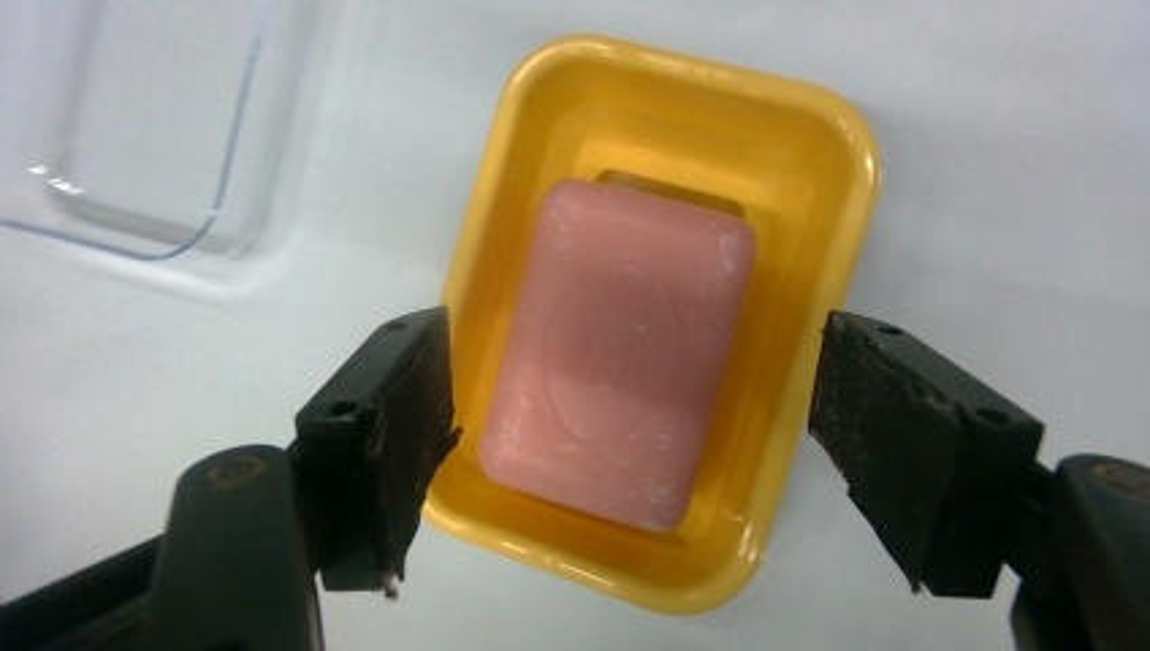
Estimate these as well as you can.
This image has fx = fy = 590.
Any idea how wide the pink soap @ [622, 351] is in m?
=> 0.050 m
What is the maximum extent of the pink soap @ [622, 351] in m?
=> 0.076 m
The pink soap @ [622, 351] is how far from the camera in m?
=> 0.136 m
How far from the camera would you say the yellow dish @ [815, 150] is in m?
=> 0.143 m
